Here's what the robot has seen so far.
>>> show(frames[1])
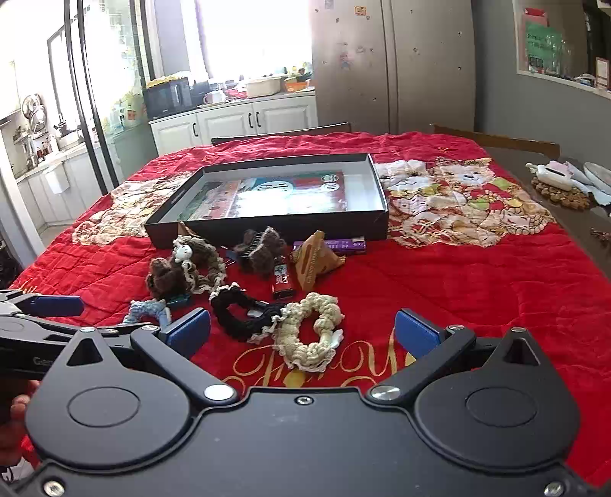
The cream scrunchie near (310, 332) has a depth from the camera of 229 mm.
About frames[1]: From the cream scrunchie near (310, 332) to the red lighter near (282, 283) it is 64 mm.
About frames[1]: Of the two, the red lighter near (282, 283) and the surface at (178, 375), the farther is the red lighter near (282, 283).
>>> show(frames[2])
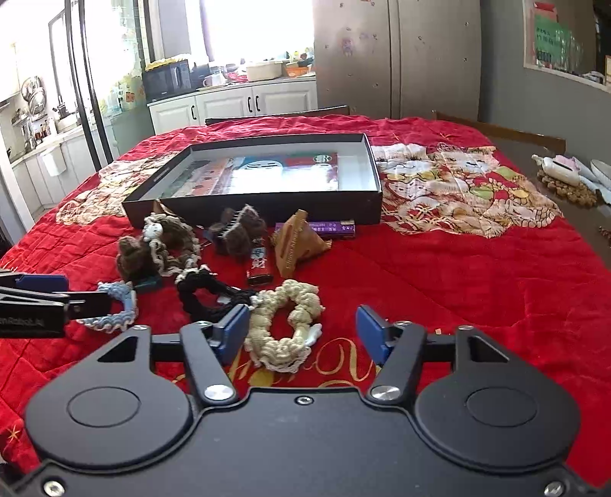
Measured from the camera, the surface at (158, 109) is 1871 mm away.
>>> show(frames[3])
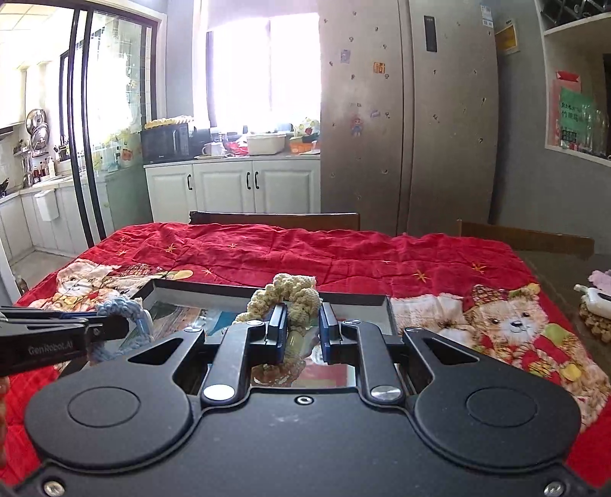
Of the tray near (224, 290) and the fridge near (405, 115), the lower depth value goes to the tray.
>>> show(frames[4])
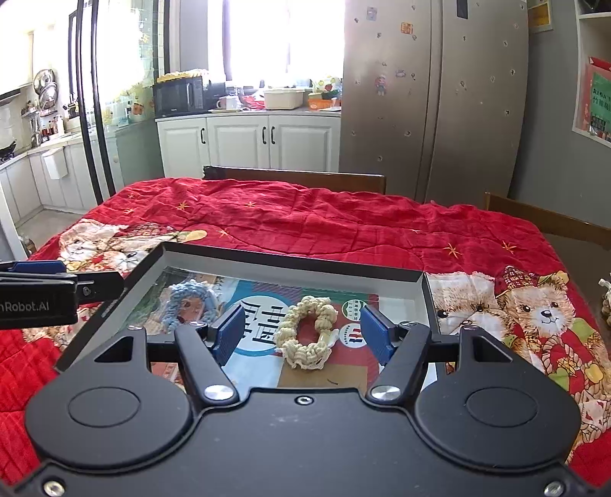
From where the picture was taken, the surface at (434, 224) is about 446 mm away.
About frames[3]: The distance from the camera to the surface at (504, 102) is 1081 mm.
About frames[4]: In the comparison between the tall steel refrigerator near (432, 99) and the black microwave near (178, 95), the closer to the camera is the tall steel refrigerator.
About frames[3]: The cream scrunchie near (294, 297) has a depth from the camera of 143 mm.
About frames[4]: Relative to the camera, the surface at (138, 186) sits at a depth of 594 mm.
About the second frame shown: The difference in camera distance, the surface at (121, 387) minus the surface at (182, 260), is -203 mm.
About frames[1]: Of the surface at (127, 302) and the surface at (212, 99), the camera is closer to the surface at (127, 302).
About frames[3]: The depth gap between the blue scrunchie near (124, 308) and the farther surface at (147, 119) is 1805 mm.
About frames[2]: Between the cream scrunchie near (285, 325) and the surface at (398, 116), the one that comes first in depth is the cream scrunchie near (285, 325).
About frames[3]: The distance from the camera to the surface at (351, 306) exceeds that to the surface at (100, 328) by 174 mm.
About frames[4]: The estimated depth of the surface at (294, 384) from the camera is 214 mm.
